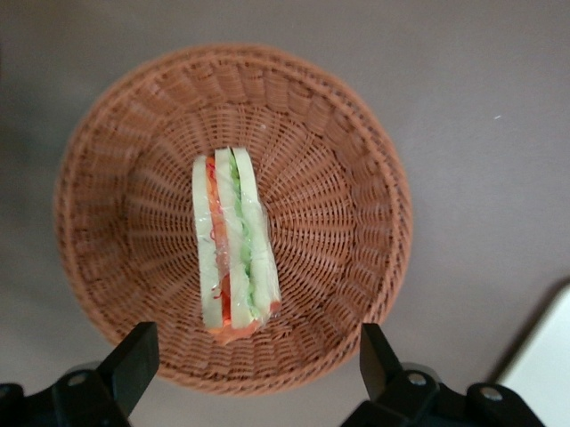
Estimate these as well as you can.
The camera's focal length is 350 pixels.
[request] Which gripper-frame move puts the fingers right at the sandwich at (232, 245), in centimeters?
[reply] left by 2.6, up by 2.1 and forward by 8.1
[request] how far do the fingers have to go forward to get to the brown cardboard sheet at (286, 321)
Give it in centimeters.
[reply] Brown cardboard sheet not found
